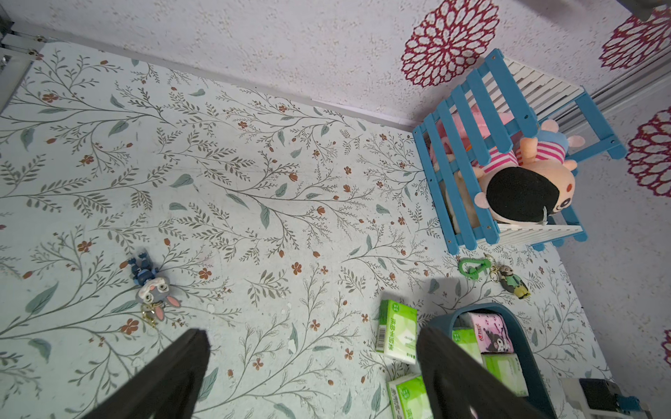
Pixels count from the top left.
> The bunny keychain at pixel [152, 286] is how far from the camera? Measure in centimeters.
26.6 cm or so.
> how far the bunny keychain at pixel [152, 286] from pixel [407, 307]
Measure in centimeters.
35.4 cm
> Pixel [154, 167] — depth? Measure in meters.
About 0.347 m from the camera.
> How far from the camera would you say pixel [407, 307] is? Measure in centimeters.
It's about 37.6 cm away.
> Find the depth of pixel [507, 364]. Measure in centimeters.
Pixel [507, 364] sits about 36.9 cm away.
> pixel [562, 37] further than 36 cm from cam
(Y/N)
Y
